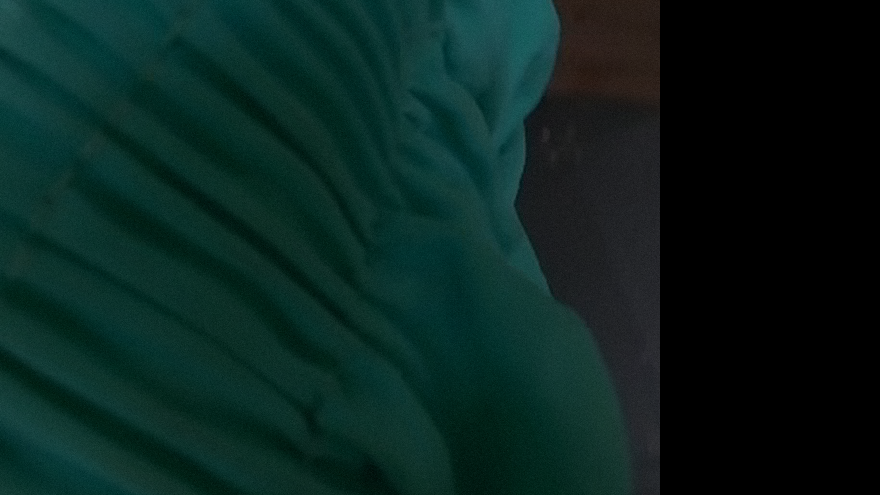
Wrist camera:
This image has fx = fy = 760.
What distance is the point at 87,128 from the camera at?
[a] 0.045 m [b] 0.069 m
b
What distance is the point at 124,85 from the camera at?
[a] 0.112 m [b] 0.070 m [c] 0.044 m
b
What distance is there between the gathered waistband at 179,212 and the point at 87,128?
0.012 m
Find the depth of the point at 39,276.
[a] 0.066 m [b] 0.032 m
a
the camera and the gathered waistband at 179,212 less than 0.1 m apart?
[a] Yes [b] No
a
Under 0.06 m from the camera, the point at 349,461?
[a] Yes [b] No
b
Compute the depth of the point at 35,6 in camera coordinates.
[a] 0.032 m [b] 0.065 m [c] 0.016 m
b
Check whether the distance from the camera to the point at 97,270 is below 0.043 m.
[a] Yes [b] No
b
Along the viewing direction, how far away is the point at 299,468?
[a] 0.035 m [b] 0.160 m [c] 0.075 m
c
